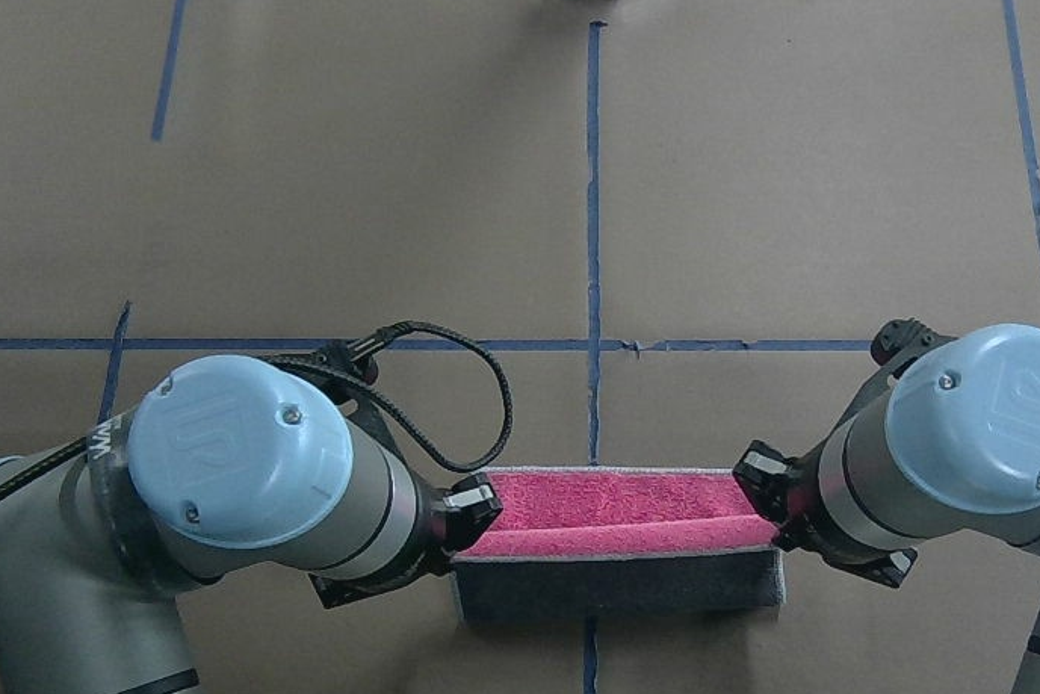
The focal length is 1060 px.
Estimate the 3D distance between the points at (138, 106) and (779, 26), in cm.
60.8
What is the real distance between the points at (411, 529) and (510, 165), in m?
0.50
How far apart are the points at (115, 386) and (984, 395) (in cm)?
73.2
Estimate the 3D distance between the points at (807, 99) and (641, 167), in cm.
17.5
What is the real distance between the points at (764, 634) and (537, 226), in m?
0.41
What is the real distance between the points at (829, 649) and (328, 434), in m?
0.49
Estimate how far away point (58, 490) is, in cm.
43.3
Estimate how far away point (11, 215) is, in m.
0.94
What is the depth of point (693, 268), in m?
0.93
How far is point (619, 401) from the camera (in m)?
0.88
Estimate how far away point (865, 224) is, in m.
0.94
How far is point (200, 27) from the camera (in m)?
1.01
